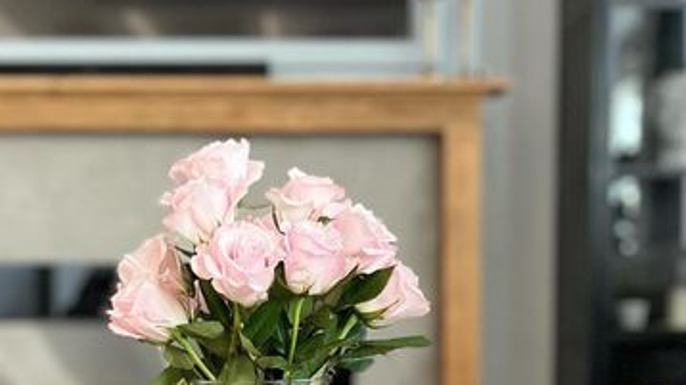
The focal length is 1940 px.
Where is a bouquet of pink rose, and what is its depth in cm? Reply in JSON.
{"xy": [263, 278], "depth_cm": 125.0}
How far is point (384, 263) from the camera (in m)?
1.297
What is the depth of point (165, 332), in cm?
131.0
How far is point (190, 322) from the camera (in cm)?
130.3
